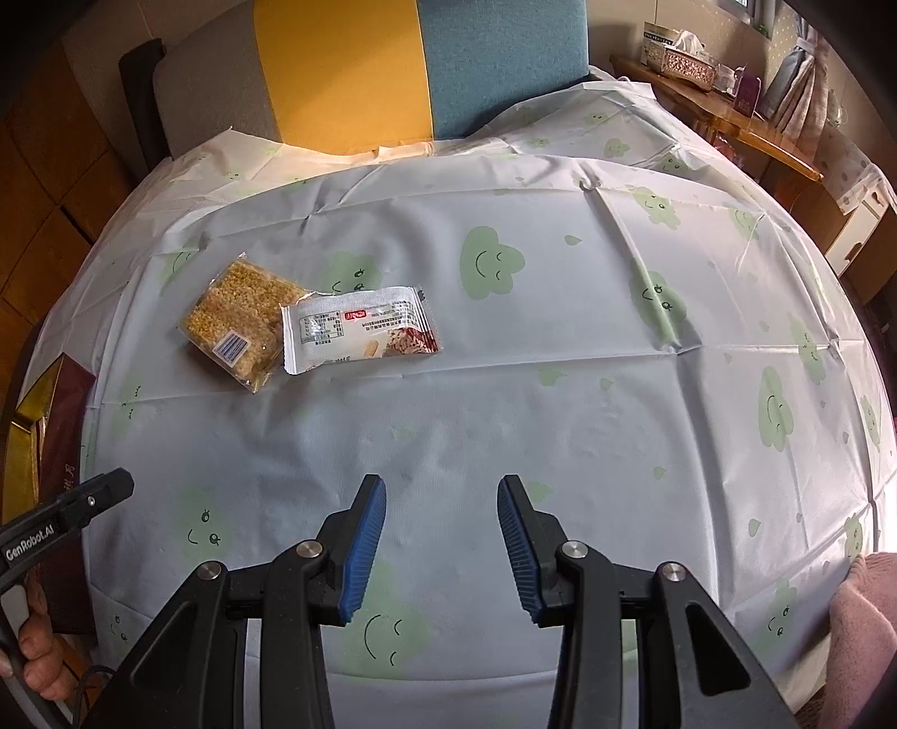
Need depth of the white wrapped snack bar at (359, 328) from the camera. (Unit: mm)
Depth: 191 millimeters.
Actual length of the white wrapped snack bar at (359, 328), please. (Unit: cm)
Roughly 8.9 centimeters at its longest.
